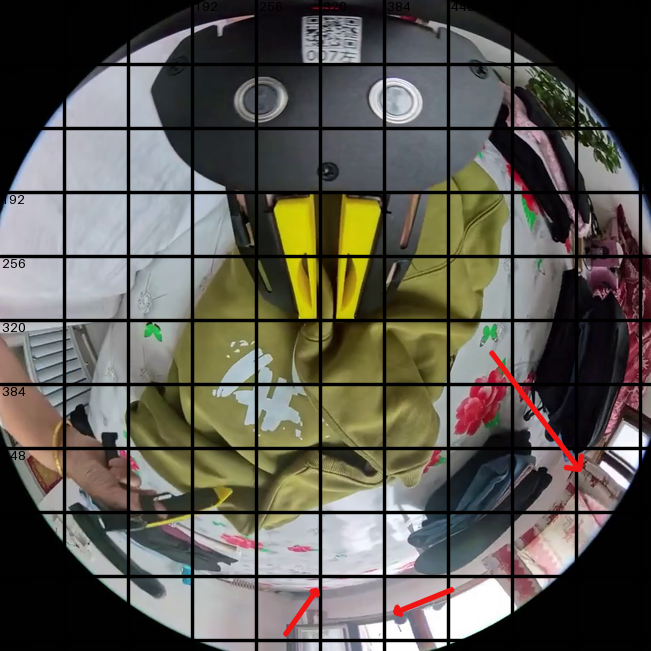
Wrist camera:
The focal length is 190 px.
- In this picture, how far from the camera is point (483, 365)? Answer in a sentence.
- Seen from the camera, point (483, 365) lies at a depth of 262 millimeters.
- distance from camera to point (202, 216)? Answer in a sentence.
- Measured from the camera, point (202, 216) is 203 millimeters away.
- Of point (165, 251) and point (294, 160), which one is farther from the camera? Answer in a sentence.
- Of point (294, 160) and point (165, 251), the one sitting further away is point (165, 251).
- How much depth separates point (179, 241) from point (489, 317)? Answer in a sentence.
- How much farther point (489, 317) is than point (179, 241) from the camera: 43 millimeters.
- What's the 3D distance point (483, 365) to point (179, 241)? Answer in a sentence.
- The actual distance between point (483, 365) and point (179, 241) is close to 528 millimeters.
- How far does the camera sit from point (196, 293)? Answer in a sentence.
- Point (196, 293) has a depth from the camera of 221 millimeters.
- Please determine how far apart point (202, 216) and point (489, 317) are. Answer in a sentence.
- The 3D distance between point (202, 216) and point (489, 317) comes to 470 millimeters.
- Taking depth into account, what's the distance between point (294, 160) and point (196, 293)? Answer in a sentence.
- The direct distance between point (294, 160) and point (196, 293) works out to 239 millimeters.
